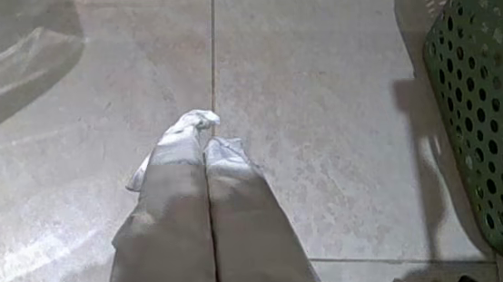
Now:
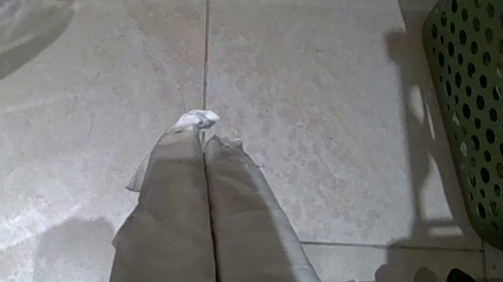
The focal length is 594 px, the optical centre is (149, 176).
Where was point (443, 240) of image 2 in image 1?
[455, 253]
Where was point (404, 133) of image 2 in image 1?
[410, 149]
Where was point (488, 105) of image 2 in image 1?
[488, 117]
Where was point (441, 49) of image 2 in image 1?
[441, 66]
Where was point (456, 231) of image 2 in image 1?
[466, 244]
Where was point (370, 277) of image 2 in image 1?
out of view
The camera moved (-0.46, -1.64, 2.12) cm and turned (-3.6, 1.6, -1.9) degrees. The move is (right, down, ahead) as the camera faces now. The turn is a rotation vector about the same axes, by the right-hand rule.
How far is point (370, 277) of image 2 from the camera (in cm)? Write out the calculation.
In image 1: out of view, so can't triangulate
Depth: about 68.7 cm
